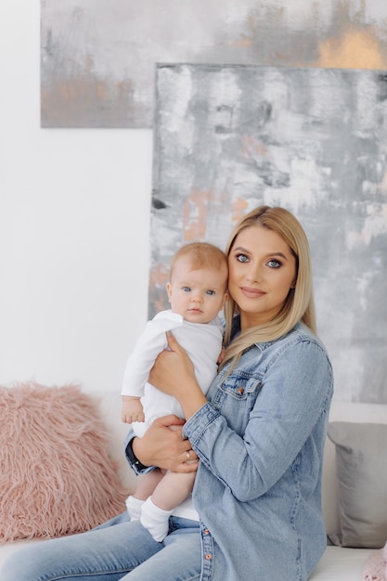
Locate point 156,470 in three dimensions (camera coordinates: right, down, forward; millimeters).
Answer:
(-98, 472, 1880)

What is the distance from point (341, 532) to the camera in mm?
2143

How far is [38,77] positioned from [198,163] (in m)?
0.72

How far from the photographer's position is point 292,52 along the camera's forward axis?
2.64m

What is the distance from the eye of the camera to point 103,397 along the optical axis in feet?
8.16

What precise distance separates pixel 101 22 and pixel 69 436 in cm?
154

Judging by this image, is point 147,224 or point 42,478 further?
point 147,224

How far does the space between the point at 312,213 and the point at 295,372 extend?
1.15 meters

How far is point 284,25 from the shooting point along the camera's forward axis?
8.65ft

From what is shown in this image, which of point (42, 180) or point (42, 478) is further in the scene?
point (42, 180)

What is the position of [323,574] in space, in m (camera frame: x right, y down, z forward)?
(0.34, 0.74, 1.86)

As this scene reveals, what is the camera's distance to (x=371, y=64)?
8.64 feet

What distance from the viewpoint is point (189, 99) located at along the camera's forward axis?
270 centimetres

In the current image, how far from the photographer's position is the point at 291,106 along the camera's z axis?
104 inches

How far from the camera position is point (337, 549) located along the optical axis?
82.7 inches

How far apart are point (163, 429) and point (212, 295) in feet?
1.17

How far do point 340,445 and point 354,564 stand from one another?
13.8 inches

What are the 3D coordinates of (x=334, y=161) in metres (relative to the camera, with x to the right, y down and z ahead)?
(0.52, -0.48, 2.66)

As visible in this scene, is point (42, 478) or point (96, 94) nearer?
point (42, 478)

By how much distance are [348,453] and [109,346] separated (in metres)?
1.10

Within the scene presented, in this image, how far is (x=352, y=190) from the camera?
2662mm
